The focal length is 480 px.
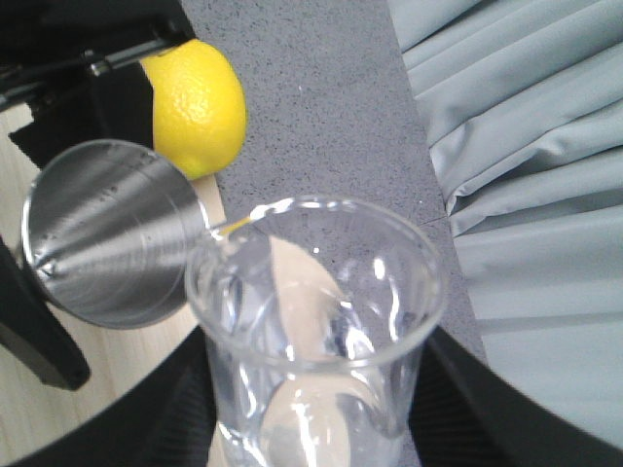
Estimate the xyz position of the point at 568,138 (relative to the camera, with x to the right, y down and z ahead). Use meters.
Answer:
(0.237, -0.079, 0.449)

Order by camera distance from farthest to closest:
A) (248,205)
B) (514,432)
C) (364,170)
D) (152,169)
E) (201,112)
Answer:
(364,170)
(248,205)
(201,112)
(152,169)
(514,432)

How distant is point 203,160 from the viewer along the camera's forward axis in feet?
0.837

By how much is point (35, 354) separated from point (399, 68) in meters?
0.527

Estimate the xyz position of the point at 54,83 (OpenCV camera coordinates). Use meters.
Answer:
(-0.070, -0.037, 0.128)

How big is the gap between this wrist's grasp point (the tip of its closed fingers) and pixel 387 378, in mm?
19

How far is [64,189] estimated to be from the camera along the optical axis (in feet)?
0.363

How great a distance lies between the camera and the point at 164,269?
126 millimetres

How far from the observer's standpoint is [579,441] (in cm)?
6.5

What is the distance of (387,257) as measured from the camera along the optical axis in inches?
6.99

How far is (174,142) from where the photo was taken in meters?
0.247

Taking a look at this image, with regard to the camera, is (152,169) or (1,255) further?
(152,169)

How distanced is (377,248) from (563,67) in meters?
0.402

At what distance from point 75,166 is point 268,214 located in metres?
0.048

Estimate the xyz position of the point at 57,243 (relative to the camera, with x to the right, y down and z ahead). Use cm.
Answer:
(-6.3, 0.5, 11.8)

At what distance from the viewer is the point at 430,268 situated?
8.23 inches

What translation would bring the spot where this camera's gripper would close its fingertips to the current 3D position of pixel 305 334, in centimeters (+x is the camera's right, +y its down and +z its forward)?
(-0.4, 0.2, 2.9)

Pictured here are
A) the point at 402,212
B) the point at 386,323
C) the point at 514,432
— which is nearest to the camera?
the point at 514,432

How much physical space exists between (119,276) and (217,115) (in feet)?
0.477

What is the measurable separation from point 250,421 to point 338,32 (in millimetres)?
448

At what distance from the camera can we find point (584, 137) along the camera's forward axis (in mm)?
442

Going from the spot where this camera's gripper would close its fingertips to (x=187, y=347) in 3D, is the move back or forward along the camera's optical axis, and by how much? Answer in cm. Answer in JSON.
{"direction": "back", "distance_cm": 2.0}

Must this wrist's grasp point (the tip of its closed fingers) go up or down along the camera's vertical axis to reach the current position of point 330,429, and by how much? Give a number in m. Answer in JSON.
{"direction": "down", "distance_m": 0.021}

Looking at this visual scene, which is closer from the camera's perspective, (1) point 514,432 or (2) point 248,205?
(1) point 514,432

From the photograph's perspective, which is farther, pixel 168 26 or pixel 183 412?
pixel 168 26

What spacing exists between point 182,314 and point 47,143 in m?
0.165

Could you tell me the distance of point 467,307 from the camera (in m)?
0.565
